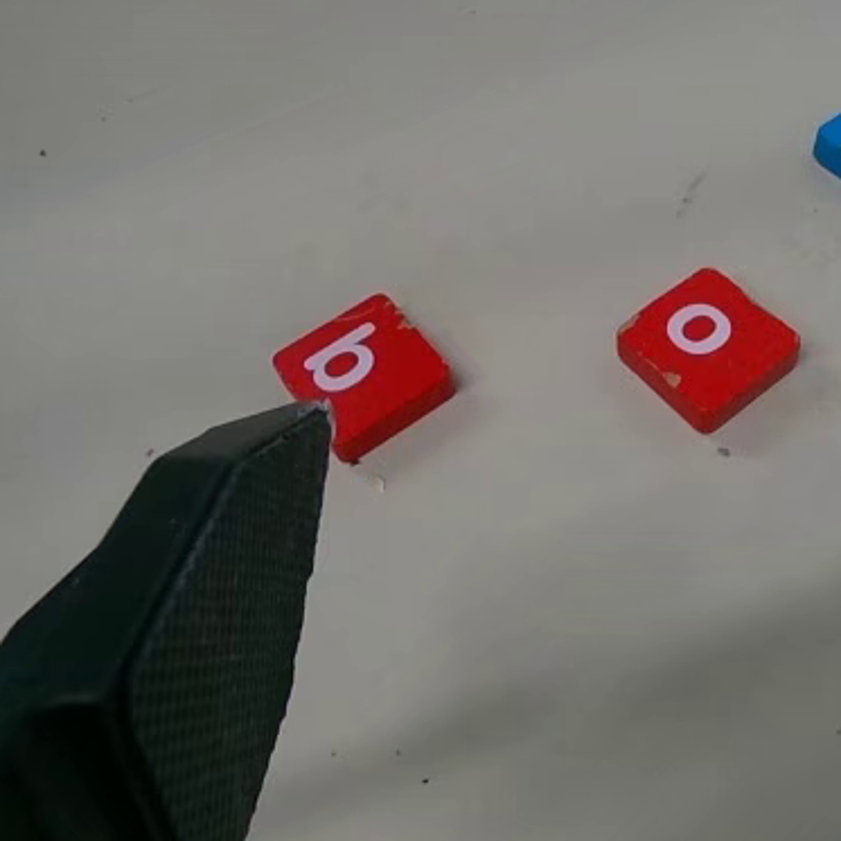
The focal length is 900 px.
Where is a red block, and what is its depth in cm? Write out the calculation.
Position in the image: (704, 343)
Edge pixels: (660, 298), (757, 395)
Span in pixels = √((757 − 660)² + (395 − 298)²) = 137 px
Physical span ≈ 3.0 cm
Depth = focal length × physical span / span in pixels = 900 × 3.0 / 137 = 19.7 cm
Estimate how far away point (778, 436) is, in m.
0.193
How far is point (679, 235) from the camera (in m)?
0.228
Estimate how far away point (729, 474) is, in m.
0.189
